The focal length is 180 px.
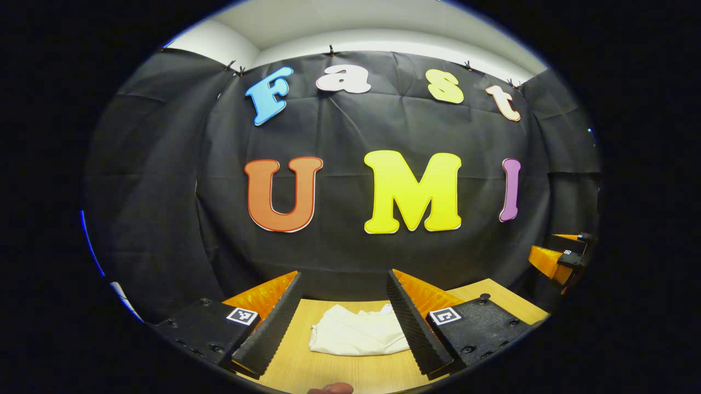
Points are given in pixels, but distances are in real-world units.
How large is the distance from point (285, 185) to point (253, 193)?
0.424 ft

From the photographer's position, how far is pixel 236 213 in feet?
1.849

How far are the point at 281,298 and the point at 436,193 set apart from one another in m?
0.560

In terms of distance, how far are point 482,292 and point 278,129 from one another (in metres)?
1.152

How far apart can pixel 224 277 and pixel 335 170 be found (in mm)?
720

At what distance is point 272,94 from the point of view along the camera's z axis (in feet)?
1.785

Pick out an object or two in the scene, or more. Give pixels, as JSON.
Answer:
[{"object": "desk", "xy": [339, 372]}]

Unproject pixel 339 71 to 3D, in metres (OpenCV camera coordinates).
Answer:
(-0.042, -0.609, 0.539)

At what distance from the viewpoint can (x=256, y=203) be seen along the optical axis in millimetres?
562

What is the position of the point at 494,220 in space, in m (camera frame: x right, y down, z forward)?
(0.601, 0.094, 0.542)

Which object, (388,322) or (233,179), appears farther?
(233,179)

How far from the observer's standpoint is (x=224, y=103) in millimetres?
548

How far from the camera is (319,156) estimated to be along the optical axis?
56.1cm

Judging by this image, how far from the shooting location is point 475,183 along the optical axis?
0.538m

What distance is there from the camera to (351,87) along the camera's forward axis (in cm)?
53.5

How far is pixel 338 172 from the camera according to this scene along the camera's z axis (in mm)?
551
